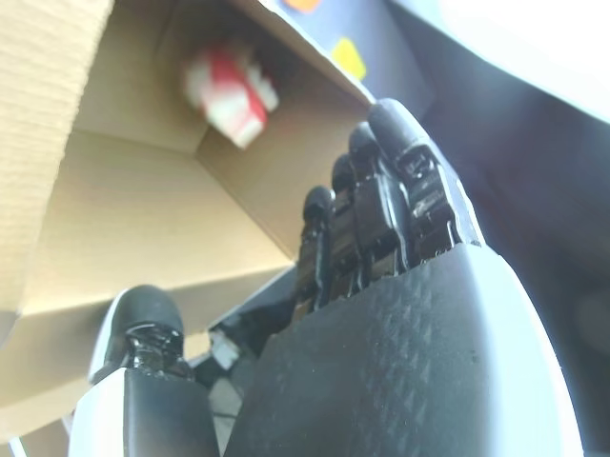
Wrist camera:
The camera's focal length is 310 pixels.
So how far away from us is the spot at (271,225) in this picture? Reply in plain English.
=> In camera coordinates, the spot at (271,225) has a depth of 11.1 inches.
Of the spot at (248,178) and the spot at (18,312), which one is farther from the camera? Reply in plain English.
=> Of the pair the spot at (18,312) and the spot at (248,178), the one farther out is the spot at (248,178).
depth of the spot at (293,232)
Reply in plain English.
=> In this image, the depth of the spot at (293,232) is roughly 10.7 inches.
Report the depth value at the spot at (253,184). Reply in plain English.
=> From where the picture was taken, the spot at (253,184) is about 11.4 inches away.
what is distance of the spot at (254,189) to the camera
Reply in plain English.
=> From the viewpoint of this photo, the spot at (254,189) is 11.4 inches away.
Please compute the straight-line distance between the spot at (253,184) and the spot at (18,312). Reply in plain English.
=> Measured point to point, the spot at (253,184) and the spot at (18,312) are 7.8 inches apart.
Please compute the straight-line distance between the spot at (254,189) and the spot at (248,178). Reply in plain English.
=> Straight-line distance, the spot at (254,189) to the spot at (248,178): 0.5 inches.
